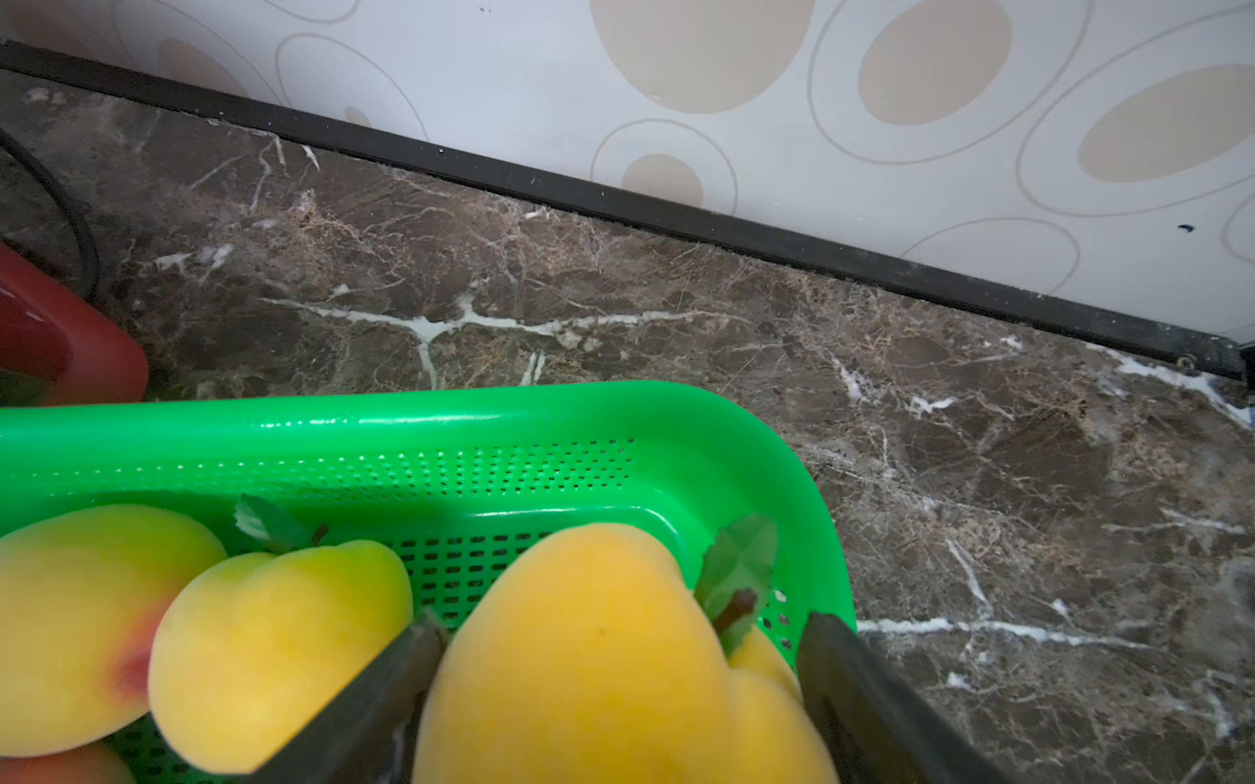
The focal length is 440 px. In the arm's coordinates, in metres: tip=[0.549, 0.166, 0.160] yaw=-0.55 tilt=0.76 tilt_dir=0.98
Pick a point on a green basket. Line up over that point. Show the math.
Green basket: at (451, 475)
Spot straight below the gripper: (628, 639)
Gap right in the image ~ -0.073 m
Gap up in the image ~ 0.042 m
Image right, in the arm's axes = (cos(yaw), sin(yaw)) = (cos(-0.55), sin(-0.55)) = (0.853, -0.523)
Image up, in the arm's axes = (-sin(yaw), cos(yaw)) = (0.523, 0.853)
Move = gap right * image right + gap up * image up = -0.073 * (0.853, -0.523) + 0.042 * (0.523, 0.853) = (-0.040, 0.074) m
Goal = tip + move = (0.549, 0.166) + (-0.040, 0.074) = (0.509, 0.240) m
Length of the move = sqrt((-0.040)**2 + 0.074**2) = 0.084 m
Lined up already (within 0.02 m)? 0.084 >= 0.02, so no
